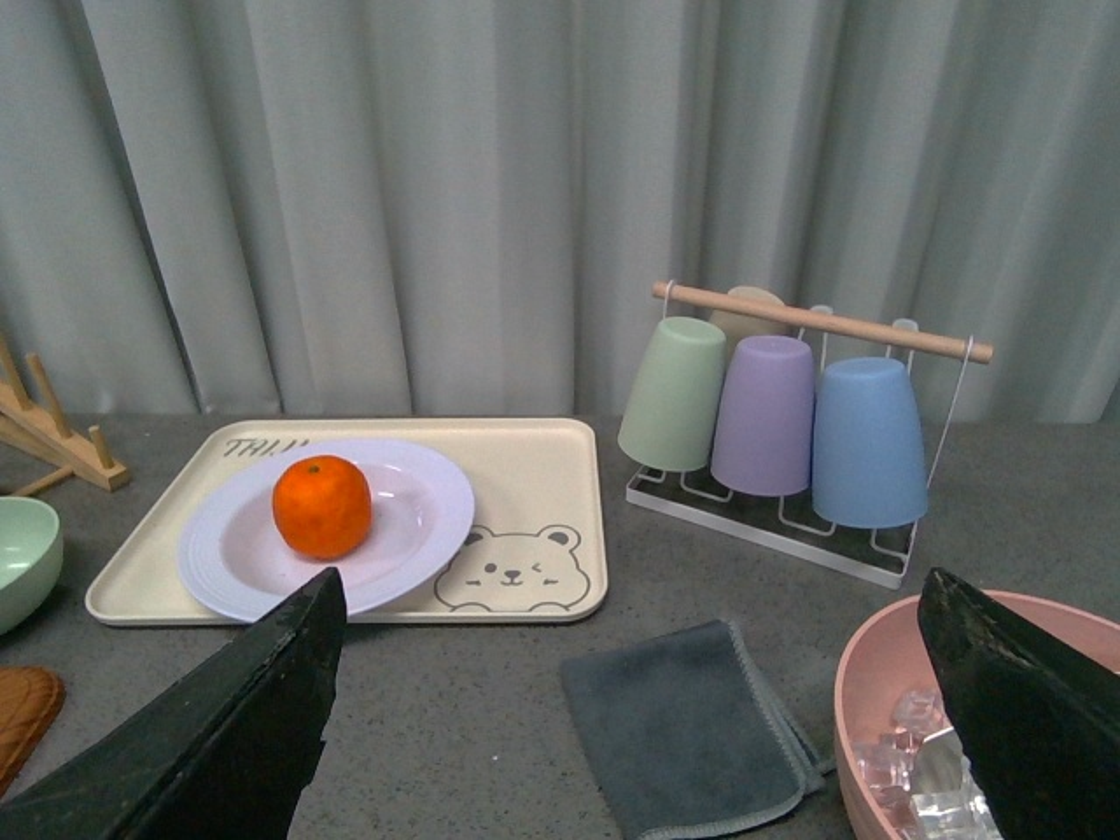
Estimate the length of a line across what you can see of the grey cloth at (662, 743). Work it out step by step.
Real span ≈ 12.4 cm
Endpoints: (588, 764), (786, 710)
Span in pixels = √((786 − 588)² + (764 − 710)²) = 205 px
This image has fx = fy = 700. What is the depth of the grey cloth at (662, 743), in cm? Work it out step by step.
Depth = focal length × real span ÷ span in pixels = 700 × 12.4 ÷ 205 = 42.3 cm
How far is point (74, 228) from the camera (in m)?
0.65
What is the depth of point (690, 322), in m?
0.55
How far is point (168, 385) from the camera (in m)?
0.74
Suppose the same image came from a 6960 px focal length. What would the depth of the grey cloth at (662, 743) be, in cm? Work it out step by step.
Depth = focal length × real span ÷ span in pixels = 6960 × 12.4 ÷ 205 = 421.0 cm
